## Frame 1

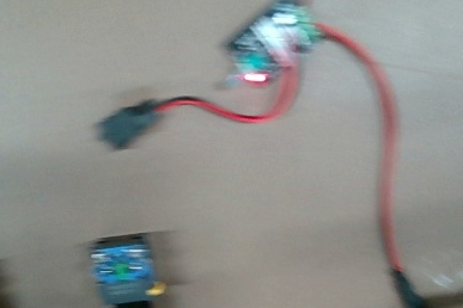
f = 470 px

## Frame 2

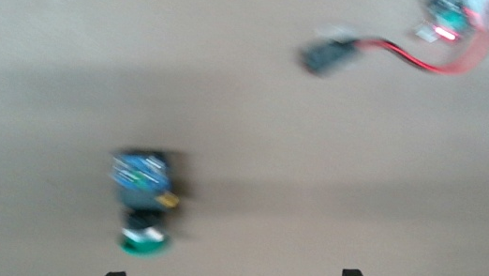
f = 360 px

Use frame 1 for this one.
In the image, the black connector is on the left.
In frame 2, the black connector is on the right.
